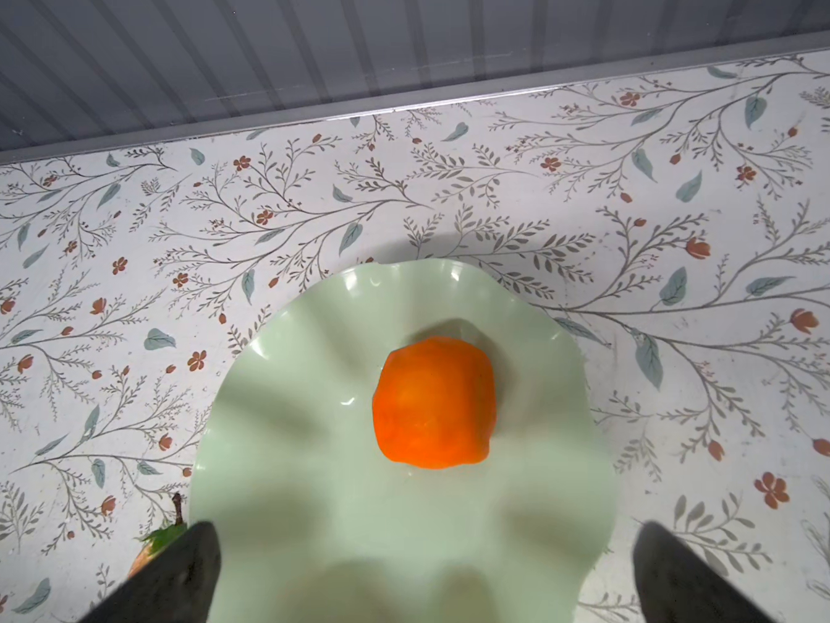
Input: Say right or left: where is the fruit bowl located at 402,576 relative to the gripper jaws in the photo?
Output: left
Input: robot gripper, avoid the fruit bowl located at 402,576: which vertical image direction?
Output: up
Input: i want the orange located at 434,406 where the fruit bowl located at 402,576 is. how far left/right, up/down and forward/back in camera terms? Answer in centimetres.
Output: left: 1.9cm, then down: 10.1cm, then forward: 2.9cm
